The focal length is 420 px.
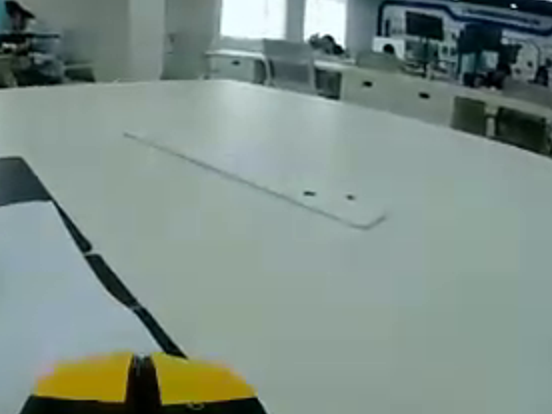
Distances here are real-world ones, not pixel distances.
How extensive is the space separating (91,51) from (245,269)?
4.850 meters

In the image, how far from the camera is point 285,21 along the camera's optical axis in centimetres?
584.2

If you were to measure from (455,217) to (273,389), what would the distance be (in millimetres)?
247

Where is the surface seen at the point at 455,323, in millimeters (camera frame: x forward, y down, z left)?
(191, 57, -92)

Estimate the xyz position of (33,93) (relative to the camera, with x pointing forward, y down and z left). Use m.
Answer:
(0.659, -0.208, 0.438)

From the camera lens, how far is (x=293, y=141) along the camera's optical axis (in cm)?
50.0

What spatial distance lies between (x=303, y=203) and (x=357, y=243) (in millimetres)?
64

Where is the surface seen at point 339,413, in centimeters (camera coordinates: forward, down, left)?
(13.3, 7.0, -2.6)

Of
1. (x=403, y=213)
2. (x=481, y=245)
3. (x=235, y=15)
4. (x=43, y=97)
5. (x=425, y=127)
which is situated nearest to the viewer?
(x=481, y=245)

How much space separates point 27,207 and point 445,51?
6.248 meters

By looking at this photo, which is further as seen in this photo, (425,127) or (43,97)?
(425,127)

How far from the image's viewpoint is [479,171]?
0.493 m

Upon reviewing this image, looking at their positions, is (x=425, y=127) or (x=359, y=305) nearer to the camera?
(x=359, y=305)

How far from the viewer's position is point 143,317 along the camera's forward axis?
0.162 meters

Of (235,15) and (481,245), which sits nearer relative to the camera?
(481,245)

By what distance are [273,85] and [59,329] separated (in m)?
3.094

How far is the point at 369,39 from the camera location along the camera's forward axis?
6.913 meters

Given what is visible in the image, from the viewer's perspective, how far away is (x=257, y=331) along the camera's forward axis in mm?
169

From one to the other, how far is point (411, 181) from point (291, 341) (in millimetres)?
289

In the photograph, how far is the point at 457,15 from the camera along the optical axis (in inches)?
231.25

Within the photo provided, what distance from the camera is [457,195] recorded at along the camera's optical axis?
38.9cm

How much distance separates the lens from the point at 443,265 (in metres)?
0.248

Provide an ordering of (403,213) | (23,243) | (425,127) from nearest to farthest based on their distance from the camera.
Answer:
(23,243) < (403,213) < (425,127)
